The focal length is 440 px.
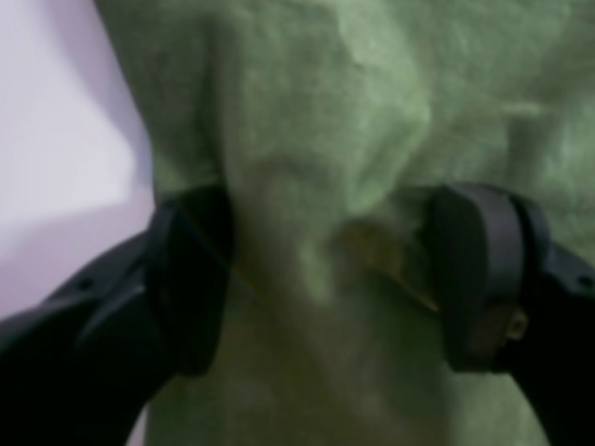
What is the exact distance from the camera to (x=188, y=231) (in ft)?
0.30

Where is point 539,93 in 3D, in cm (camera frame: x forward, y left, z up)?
(10.9, -6.3, 3.4)

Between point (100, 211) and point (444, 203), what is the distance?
0.311ft

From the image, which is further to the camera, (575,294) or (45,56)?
(45,56)

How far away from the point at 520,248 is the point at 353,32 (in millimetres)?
66

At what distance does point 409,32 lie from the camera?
11.3 cm

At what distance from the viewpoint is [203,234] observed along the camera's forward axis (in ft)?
0.32

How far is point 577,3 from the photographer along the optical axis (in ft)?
0.37

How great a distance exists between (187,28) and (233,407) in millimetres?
94

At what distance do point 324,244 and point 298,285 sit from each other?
11mm

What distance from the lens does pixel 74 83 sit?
0.14 metres

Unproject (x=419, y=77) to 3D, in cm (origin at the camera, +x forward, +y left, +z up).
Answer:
(11.1, -3.1, 3.7)

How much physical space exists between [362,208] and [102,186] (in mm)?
76

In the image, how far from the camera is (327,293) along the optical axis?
0.337ft

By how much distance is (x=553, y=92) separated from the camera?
10.9cm

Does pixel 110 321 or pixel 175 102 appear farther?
pixel 175 102

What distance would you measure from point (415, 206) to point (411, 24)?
4.8 centimetres

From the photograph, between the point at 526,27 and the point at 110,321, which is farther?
the point at 526,27

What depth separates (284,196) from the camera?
102 millimetres

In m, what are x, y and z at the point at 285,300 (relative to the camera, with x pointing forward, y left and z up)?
(0.106, 0.003, -0.019)

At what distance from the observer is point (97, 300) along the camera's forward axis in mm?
76
